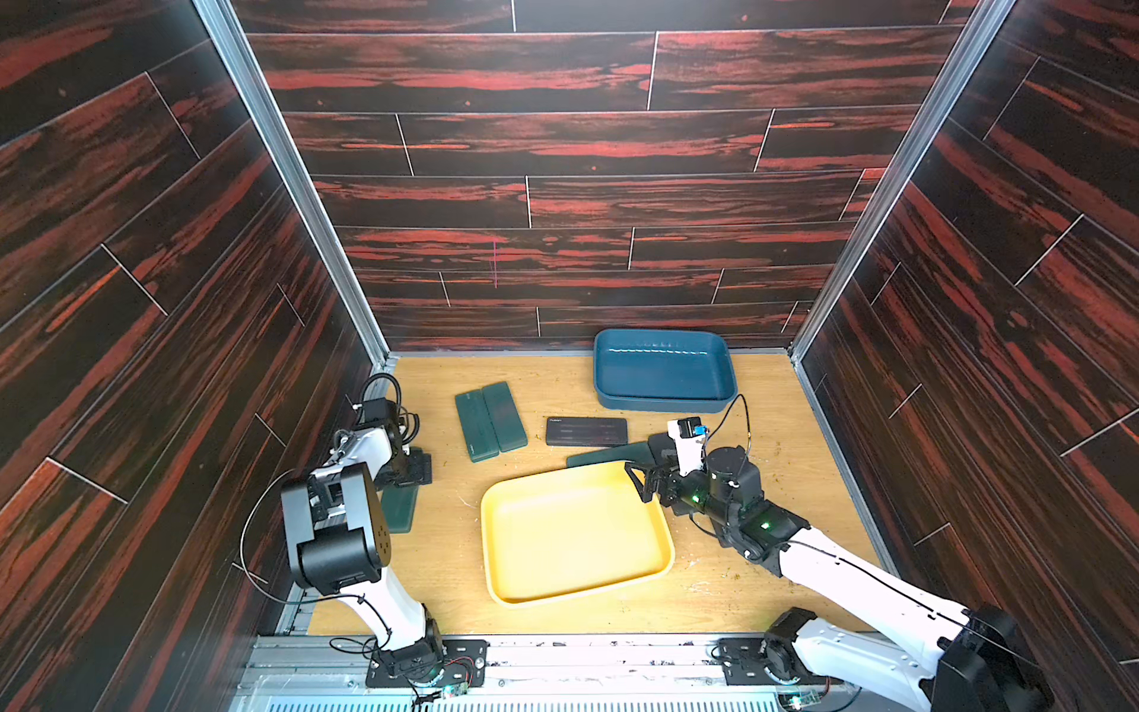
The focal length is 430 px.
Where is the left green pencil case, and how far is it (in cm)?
(478, 428), 104.4 cm
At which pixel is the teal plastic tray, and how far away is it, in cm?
(672, 372), 121.2 cm
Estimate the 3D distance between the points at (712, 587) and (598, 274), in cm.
72.0
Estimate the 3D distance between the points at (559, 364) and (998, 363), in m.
0.88
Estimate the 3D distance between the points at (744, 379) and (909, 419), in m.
0.38
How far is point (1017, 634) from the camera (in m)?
0.42
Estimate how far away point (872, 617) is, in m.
0.49
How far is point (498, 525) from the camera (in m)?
0.90
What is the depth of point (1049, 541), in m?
0.60
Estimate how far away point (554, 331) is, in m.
1.20
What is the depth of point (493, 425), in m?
1.04
